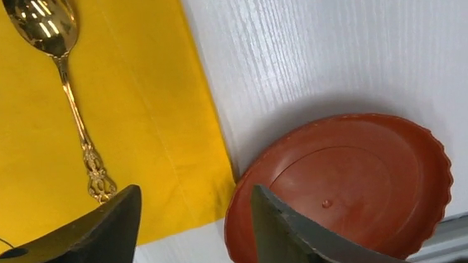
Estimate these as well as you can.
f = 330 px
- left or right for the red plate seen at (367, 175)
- I'd say right.
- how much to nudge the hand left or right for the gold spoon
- Looks like 8.2 centimetres left.
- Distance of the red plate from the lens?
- Maybe 24.7 centimetres.
